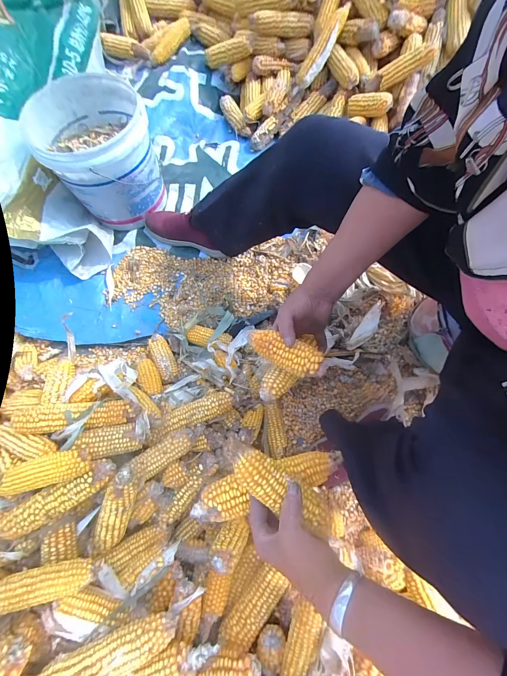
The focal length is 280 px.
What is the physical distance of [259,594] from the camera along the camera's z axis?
0.437 metres

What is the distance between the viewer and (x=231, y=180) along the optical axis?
54.8 cm

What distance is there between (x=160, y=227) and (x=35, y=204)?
0.281m

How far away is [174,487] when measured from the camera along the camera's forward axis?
506 mm

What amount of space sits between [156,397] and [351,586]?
0.446 m

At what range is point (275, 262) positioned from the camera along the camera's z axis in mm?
789

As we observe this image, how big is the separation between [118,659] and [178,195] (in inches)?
37.81

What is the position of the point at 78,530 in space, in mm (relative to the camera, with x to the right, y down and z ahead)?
(-294, 325, 468)

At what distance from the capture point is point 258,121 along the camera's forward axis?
827mm

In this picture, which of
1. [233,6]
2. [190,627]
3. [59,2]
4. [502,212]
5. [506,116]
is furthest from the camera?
[233,6]

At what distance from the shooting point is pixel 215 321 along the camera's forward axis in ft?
2.391

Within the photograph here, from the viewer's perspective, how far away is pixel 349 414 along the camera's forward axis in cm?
66.1

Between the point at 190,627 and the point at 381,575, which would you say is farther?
the point at 381,575

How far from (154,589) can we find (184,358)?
431mm

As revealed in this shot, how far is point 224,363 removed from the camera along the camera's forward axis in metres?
0.673

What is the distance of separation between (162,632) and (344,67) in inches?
50.83

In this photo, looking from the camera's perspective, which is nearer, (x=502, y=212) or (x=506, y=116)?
(x=506, y=116)

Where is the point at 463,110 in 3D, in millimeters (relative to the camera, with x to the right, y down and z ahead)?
(145, -157, 191)

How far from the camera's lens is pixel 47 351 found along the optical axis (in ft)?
2.265

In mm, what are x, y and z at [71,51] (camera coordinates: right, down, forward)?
(-463, -728, 705)

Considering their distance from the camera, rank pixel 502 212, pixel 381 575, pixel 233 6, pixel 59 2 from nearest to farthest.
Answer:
pixel 502 212 → pixel 381 575 → pixel 59 2 → pixel 233 6

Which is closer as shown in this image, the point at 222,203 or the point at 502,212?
the point at 502,212

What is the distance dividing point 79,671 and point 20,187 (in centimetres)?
84.9
